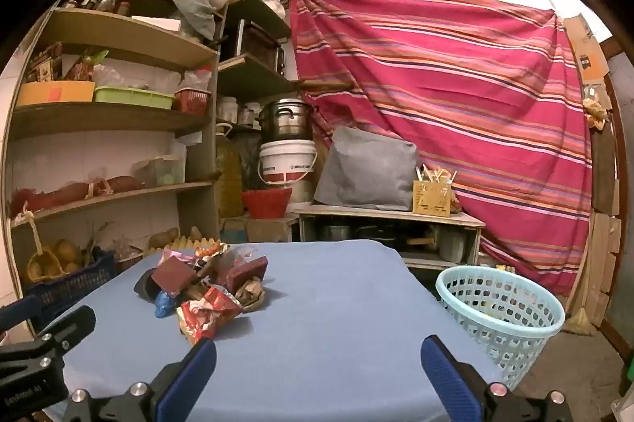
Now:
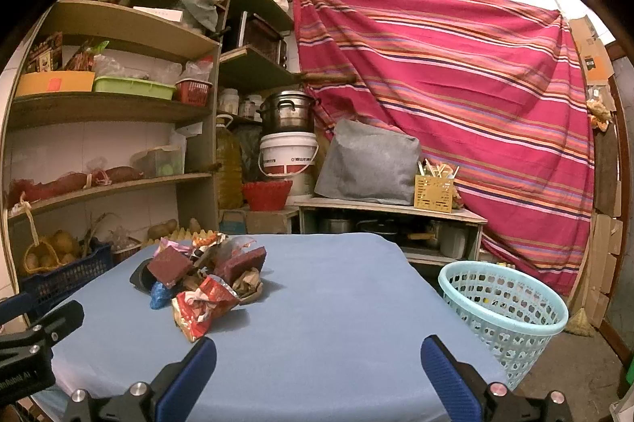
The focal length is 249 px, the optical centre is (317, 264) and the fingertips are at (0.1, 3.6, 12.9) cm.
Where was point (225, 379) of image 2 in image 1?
[230, 384]
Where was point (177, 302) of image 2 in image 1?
[181, 311]
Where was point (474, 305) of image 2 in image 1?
[471, 310]
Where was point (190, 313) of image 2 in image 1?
[194, 321]
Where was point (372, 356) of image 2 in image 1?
[371, 360]
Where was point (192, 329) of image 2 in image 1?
[197, 337]
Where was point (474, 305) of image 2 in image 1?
[470, 309]
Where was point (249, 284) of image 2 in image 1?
[251, 292]
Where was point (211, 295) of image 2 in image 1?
[215, 304]
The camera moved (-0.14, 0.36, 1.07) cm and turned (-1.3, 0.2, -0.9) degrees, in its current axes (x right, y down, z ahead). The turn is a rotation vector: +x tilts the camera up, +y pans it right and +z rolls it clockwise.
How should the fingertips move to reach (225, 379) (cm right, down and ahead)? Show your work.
Match in image 1: (230, 384)
Lens distortion: too large to triangulate
Depth by eye ≈ 20.5 cm
Right of the camera ≈ -8.6 cm
Down from the camera ≈ 10.8 cm
Offset = (right, down, depth) - fingertips = (-8.6, 10.8, 20.5) - (0.1, 3.6, 12.9) = (-8.7, 7.2, 7.6) cm
Between the fingers? no
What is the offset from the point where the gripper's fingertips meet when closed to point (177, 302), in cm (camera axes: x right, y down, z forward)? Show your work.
Match in image 1: (181, 311)
Lens distortion: too large to triangulate
Depth by eye ≈ 28.7 cm
Right of the camera ≈ -18.5 cm
Down from the camera ≈ 5.0 cm
Offset = (right, down, depth) - fingertips = (-18.5, 5.0, 28.7) - (0.1, 3.6, 12.9) = (-18.6, 1.4, 15.8) cm
Between the fingers? no
